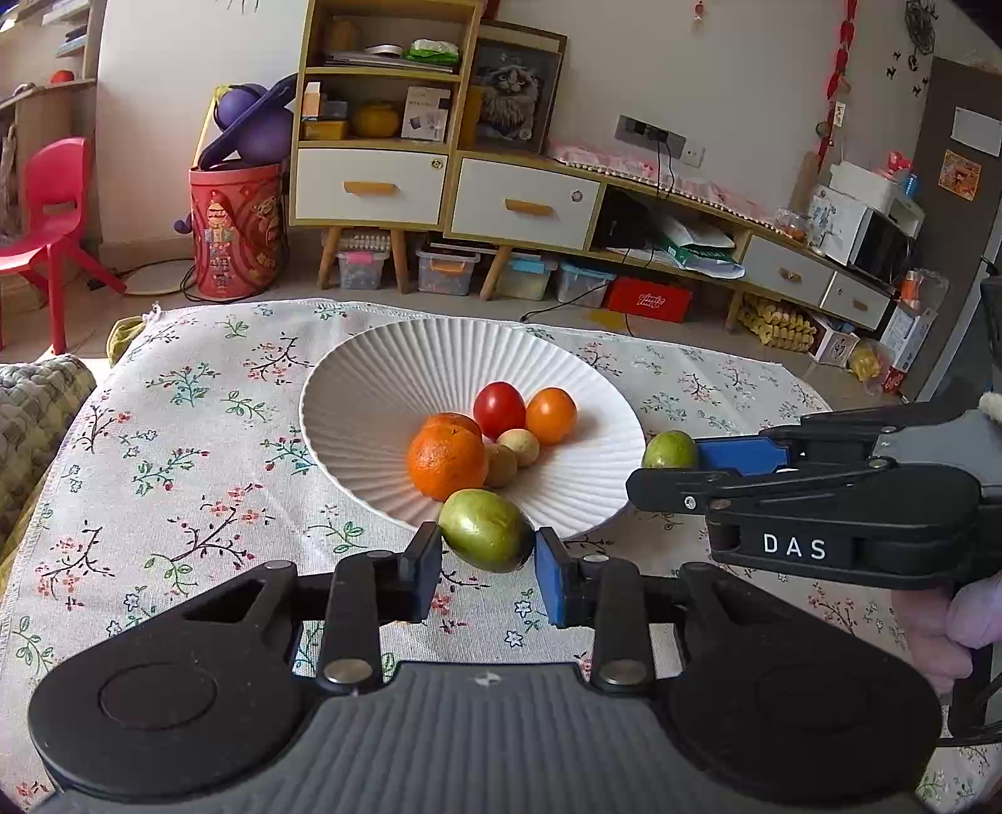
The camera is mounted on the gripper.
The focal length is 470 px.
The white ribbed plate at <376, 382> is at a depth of 30 cm.
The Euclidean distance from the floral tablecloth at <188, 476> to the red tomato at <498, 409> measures 20 cm.
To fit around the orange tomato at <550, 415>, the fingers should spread 3 cm.
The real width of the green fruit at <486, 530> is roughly 3 cm.
